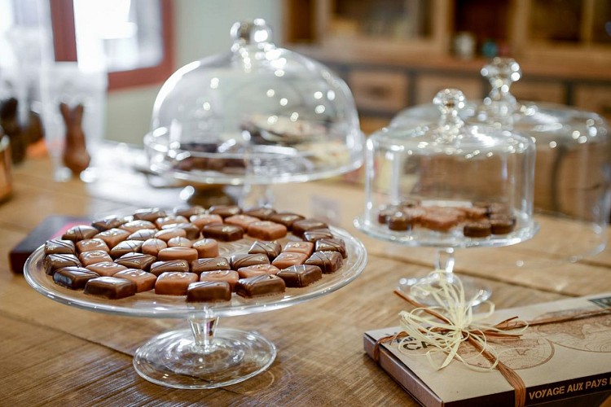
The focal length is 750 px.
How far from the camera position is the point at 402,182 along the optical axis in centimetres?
138

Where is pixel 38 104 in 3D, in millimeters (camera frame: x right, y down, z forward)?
(-753, -279, 2115)

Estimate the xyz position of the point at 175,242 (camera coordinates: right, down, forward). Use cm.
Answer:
(-17, 5, 97)

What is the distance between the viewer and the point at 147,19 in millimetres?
3555

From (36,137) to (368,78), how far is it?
6.65 feet

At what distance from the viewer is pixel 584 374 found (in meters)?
0.84

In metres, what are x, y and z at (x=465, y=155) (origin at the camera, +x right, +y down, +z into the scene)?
(0.28, -0.09, 1.32)

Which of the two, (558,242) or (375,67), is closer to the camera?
(558,242)

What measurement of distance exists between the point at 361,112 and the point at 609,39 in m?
1.22

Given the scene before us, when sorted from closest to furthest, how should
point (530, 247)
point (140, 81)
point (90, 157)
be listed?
point (530, 247)
point (90, 157)
point (140, 81)

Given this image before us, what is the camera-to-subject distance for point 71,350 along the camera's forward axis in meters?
1.03

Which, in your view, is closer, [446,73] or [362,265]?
[362,265]

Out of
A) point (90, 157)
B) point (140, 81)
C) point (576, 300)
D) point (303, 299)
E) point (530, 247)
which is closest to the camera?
point (303, 299)

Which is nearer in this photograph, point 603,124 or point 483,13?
point 603,124

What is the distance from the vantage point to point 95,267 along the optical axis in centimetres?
89

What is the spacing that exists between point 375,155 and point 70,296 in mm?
655

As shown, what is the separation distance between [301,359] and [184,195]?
2.67 ft

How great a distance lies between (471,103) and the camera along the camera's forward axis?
1.70m

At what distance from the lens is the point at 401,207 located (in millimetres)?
1212

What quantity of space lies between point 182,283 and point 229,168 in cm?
66

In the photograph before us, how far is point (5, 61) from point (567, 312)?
221cm

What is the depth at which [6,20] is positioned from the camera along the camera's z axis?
2895 millimetres

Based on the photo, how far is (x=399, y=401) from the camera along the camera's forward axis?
0.88m
